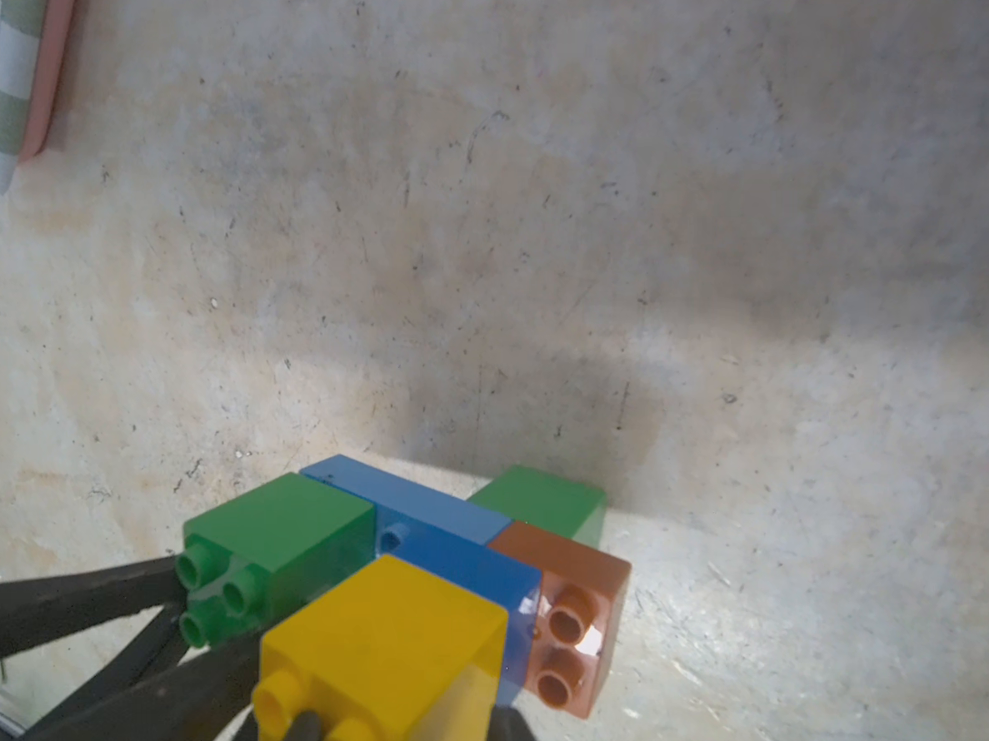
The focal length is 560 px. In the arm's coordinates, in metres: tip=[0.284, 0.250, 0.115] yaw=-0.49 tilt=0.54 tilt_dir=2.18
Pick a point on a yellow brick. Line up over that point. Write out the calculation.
Yellow brick: at (385, 642)
Going straight down, the gripper lands at: (418, 721)
Gap right in the picture ≈ -0.007 m
Gap up in the picture ≈ 0.012 m
Picture right, in the arm's axes = (cos(yaw), sin(yaw)) = (cos(-0.49), sin(-0.49)) = (0.882, -0.471)
Picture up, in the arm's axes = (-sin(yaw), cos(yaw)) = (0.471, 0.882)
Move = gap right · picture right + gap up · picture up = -0.007 · (0.882, -0.471) + 0.012 · (0.471, 0.882) = (-0.001, 0.014) m
New position = tip + move = (0.284, 0.250) + (-0.001, 0.014) = (0.283, 0.264) m
Length of the move = √((-0.001)² + 0.014²) = 0.014 m
Lined up to begin with (within 0.02 m)? 0.014 < 0.02, so yes
